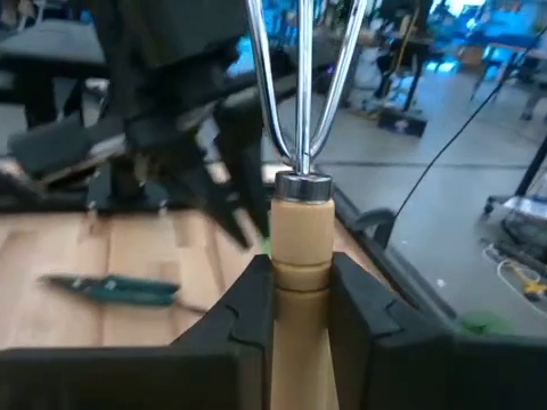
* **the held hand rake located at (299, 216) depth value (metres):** 0.09
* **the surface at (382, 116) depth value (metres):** 4.15
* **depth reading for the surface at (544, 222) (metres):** 2.31
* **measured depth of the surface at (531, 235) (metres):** 2.40
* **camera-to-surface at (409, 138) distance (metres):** 4.04
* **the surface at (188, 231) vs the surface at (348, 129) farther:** surface at (348, 129)
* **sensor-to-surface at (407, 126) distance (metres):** 4.12
